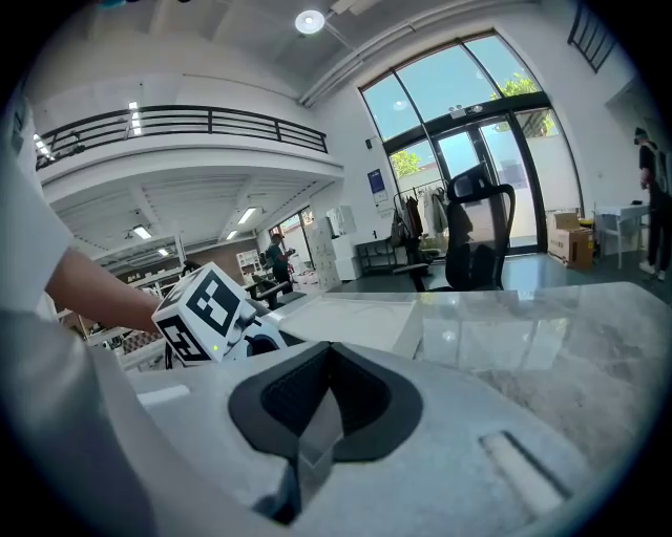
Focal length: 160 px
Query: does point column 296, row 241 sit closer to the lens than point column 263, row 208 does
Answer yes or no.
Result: No.
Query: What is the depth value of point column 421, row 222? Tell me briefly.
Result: Approximately 2.57 meters.
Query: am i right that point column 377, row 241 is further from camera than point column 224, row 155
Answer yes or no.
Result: Yes.
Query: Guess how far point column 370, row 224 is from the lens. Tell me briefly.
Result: Looks like 3.33 meters.
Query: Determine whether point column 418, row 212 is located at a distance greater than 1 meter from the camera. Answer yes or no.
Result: Yes.
